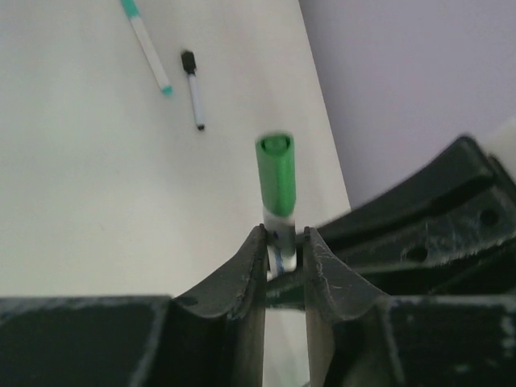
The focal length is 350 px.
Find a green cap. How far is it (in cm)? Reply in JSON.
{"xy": [272, 145], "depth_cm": 10.9}
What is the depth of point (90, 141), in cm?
32.9
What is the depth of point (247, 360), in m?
0.073
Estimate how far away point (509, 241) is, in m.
0.138
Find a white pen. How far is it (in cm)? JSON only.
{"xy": [187, 56], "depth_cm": 43.4}
